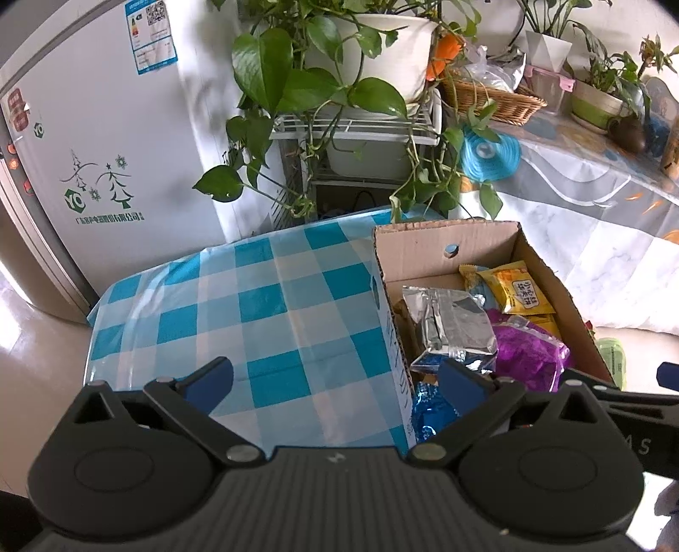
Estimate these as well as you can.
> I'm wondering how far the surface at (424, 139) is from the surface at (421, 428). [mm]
Roughly 308 millimeters
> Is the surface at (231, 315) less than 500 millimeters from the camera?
Yes
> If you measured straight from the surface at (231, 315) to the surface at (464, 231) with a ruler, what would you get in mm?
Roughly 288 millimeters
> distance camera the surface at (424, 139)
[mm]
Roughly 335 millimeters
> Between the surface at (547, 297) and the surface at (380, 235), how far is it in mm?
Roughly 202 millimeters
